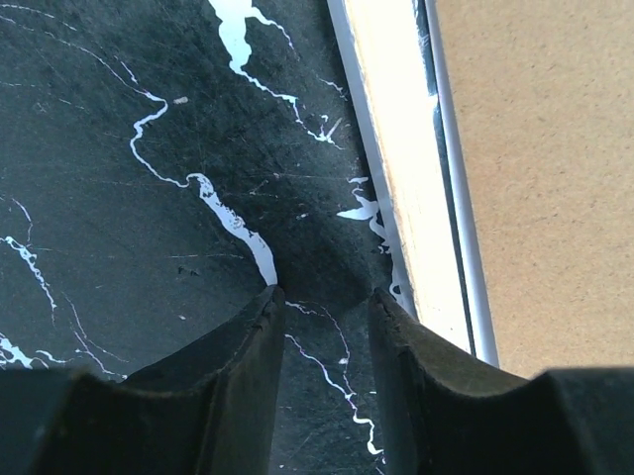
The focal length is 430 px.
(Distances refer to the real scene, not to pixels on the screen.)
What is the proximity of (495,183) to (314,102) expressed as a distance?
0.065 meters

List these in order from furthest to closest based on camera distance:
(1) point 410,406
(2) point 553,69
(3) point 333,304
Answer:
(3) point 333,304 > (2) point 553,69 > (1) point 410,406

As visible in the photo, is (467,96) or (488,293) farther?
(488,293)

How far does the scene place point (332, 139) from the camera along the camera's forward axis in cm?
12.8

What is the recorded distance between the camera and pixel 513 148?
133 millimetres

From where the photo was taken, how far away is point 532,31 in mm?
117

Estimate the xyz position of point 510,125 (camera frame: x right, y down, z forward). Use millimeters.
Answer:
(60, -35, 129)

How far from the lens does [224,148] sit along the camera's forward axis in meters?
0.125

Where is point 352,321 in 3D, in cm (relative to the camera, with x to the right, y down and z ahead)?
(1.3, 3.1, 16.0)

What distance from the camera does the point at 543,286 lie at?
15.8 centimetres

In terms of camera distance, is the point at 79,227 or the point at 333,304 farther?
the point at 333,304

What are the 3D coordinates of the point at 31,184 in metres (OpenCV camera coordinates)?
(-0.080, -0.015, 0.122)

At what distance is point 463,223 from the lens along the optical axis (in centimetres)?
14.4

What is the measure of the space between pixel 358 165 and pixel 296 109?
0.083ft

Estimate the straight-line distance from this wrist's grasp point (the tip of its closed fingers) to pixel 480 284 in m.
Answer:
0.058

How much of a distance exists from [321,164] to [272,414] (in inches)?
2.92

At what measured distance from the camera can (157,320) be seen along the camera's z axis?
14.8 cm

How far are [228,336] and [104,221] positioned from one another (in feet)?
0.201

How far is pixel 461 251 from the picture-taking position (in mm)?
149

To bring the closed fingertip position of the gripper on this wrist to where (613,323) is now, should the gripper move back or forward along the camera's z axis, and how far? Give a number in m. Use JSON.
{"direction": "forward", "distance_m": 0.020}

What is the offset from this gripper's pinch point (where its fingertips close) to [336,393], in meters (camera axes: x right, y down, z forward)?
(0.005, 0.045, 0.027)

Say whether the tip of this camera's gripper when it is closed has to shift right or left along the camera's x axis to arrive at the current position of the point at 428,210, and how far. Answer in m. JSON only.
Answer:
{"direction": "right", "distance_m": 0.034}

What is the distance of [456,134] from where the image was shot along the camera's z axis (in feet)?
0.425

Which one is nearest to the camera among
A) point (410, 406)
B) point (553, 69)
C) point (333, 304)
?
point (410, 406)

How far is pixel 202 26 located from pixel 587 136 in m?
0.119

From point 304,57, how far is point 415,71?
0.031m

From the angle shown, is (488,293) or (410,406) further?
(488,293)
